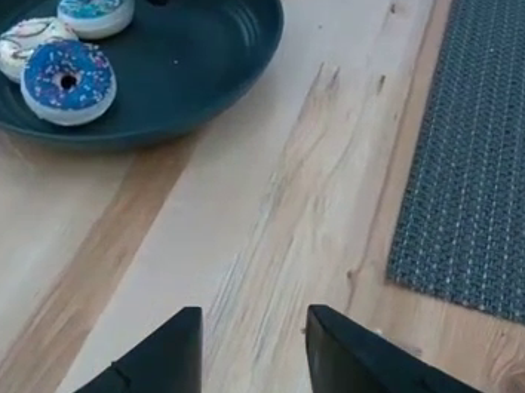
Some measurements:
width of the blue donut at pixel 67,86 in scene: 48 mm
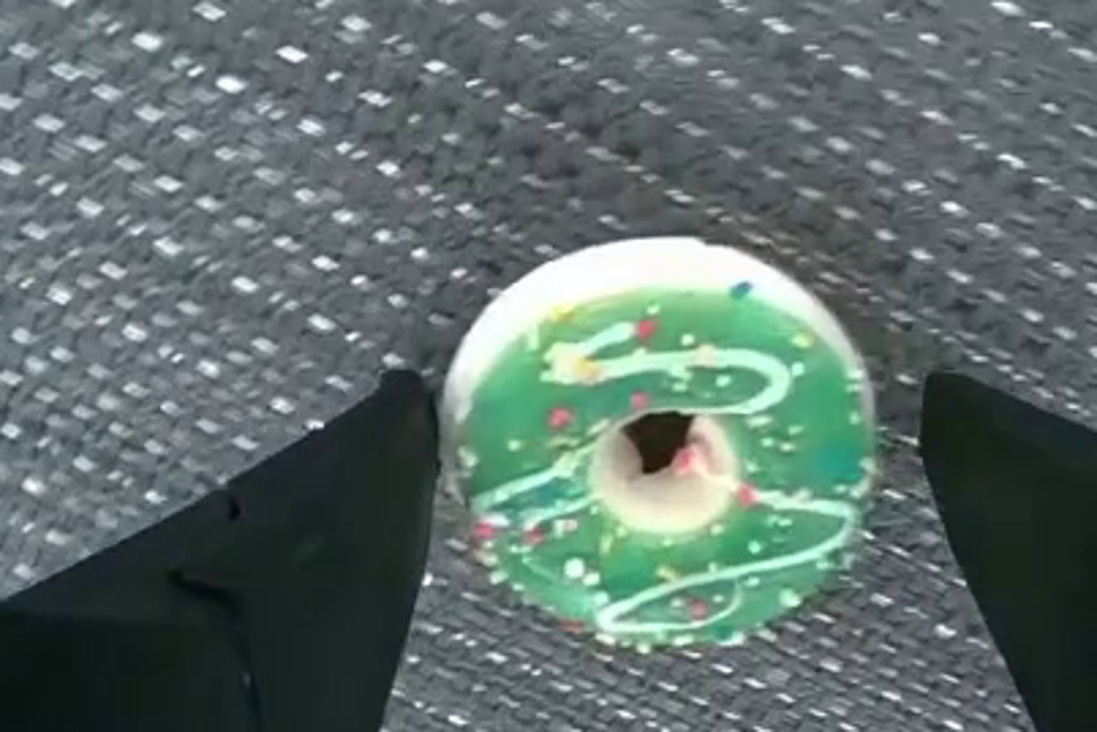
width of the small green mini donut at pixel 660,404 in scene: 43 mm
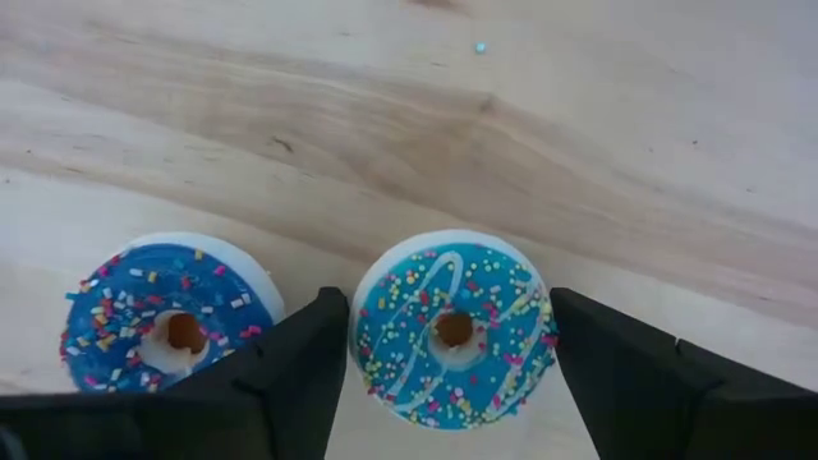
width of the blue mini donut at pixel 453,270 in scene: 42 mm
